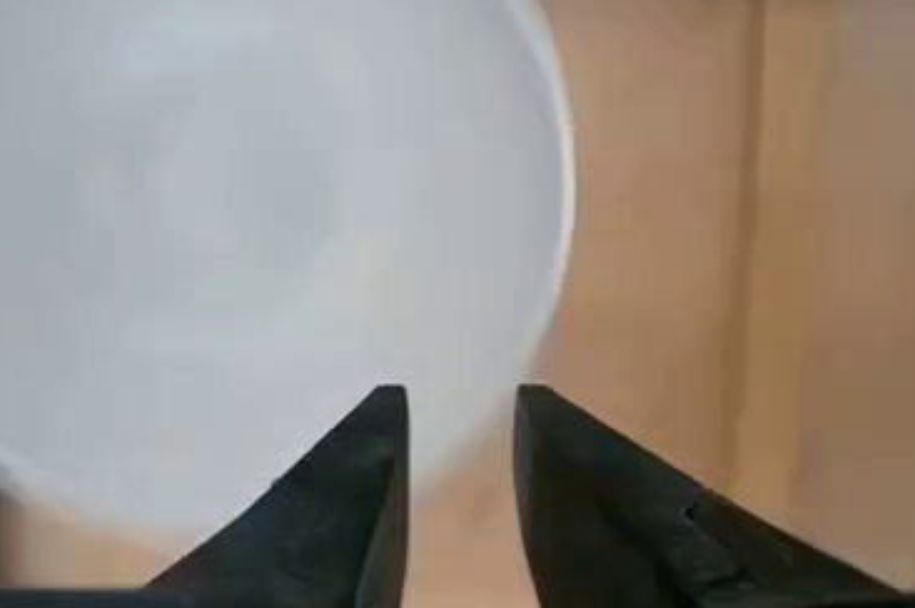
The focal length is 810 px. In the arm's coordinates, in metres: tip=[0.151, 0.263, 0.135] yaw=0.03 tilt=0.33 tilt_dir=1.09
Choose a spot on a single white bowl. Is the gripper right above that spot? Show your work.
Single white bowl: pixel (195, 180)
Spot straight below the gripper: (364, 326)
Gap right in the image ≈ -0.047 m
Gap up in the image ≈ 0.042 m
Image right, in the arm's axes = (cos(yaw), sin(yaw)) = (cos(0.03), sin(0.03)) = (1.000, 0.030)
Image up, in the arm's axes = (-sin(yaw), cos(yaw)) = (-0.030, 1.000)
Move = gap right × image right + gap up × image up = -0.047 × (1.000, 0.030) + 0.042 × (-0.030, 1.000) = (-0.048, 0.041) m
New position = tip + move = (0.151, 0.263) + (-0.048, 0.041) = (0.103, 0.304) m
Distance to move = √((-0.048)² + 0.041²) = 0.063 m
Lined up (within 0.02 m)? 0.063 ≥ 0.02, so no
